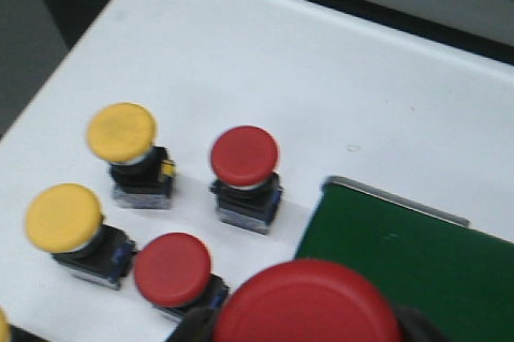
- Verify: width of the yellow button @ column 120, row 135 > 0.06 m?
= No
